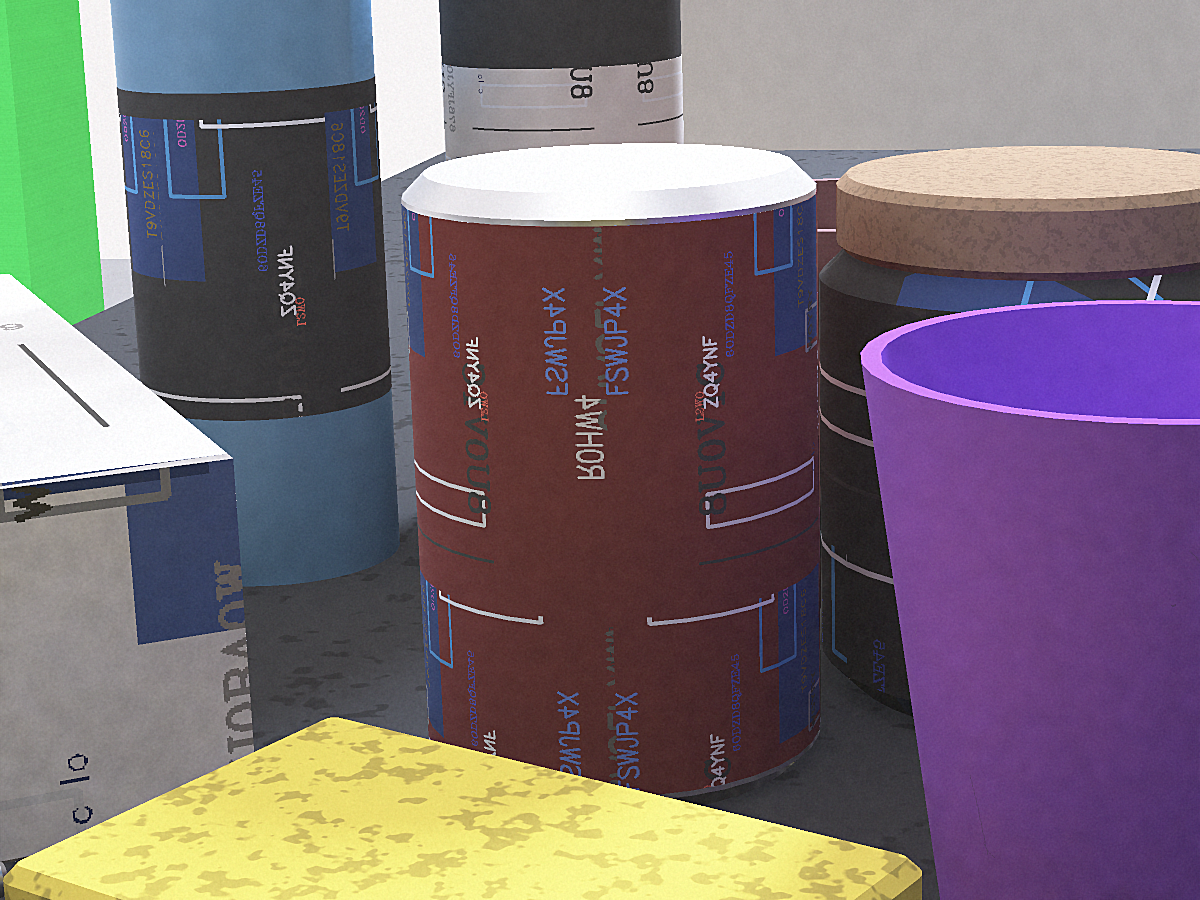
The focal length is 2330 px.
- What's the camera's distance to point <775, 427>? Tell me briefly.
- I'd say 15.8in.
- Straight-line distance, point <952, 179> to the can located at <619, 460>? Tell me briefly.
- It's about 3.8in.
- depth from camera for the can located at <619, 460>
Tell me briefly.
- Looks like 15.4in.
- How far from the camera would you say point <54, 164> is? Tell me briefly.
- Roughly 120.7in from the viewpoint.
- What distance separates point <420, 842> from the camera? Tell me briefly.
- It's roughly 12.3in from the lens.
- What depth would a depth sensor at the camera report for point <952, 179>? Tell me briefly.
- 17.4in from the camera.
